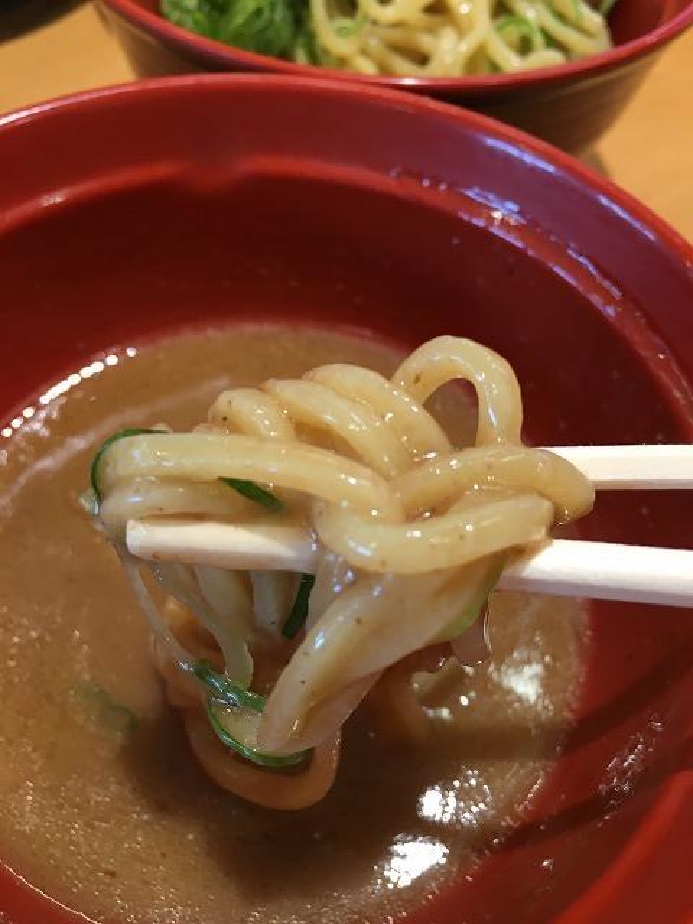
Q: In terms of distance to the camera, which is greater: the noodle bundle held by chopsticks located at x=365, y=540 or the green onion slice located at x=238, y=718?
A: The green onion slice
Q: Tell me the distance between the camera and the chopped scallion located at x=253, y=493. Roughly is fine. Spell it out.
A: Twenty-one centimetres
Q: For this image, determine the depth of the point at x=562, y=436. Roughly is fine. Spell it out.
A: Thirty centimetres
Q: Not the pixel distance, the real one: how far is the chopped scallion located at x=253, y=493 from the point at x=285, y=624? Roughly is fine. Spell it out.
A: Three centimetres
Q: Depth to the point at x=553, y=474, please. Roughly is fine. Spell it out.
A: Twenty-one centimetres
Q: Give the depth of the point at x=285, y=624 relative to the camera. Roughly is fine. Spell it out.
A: Twenty-three centimetres
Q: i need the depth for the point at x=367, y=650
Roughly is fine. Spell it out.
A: Twenty-one centimetres
